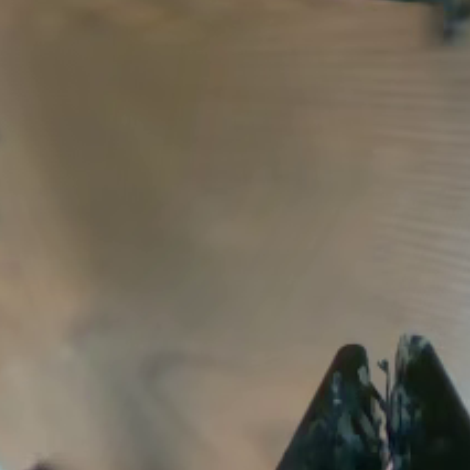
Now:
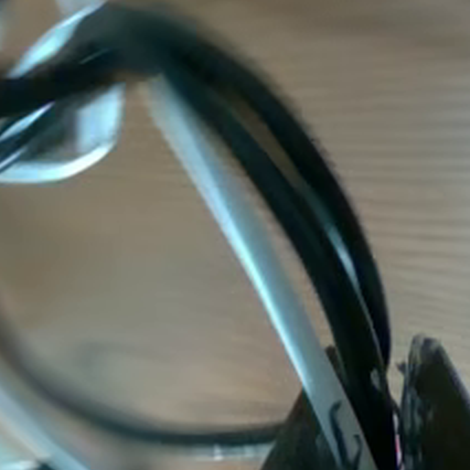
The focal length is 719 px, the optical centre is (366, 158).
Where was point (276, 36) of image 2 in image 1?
out of view
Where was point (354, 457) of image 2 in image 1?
on the gripper
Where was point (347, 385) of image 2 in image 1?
on the gripper
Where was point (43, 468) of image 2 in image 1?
out of view
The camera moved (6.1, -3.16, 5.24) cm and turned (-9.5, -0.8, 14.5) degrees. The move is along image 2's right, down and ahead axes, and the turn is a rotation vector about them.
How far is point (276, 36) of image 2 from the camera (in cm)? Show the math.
In image 1: out of view, so can't triangulate
Depth by eye ≈ 16.6 cm
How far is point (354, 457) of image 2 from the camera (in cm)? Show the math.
In image 1: it moves with the camera, so can't triangulate
Depth by eye ≈ 7.3 cm
